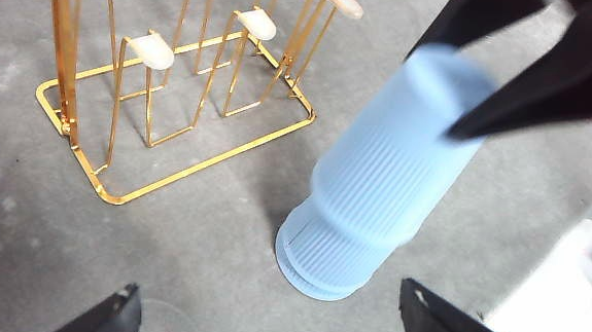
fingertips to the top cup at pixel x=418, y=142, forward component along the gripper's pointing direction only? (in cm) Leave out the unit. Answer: 14.1
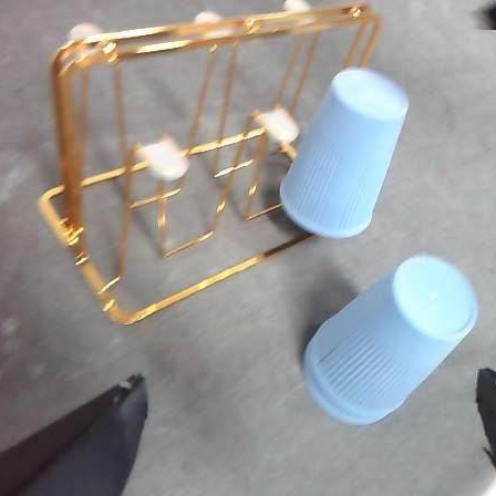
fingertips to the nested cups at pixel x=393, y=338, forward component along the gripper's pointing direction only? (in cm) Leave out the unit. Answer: 16.6
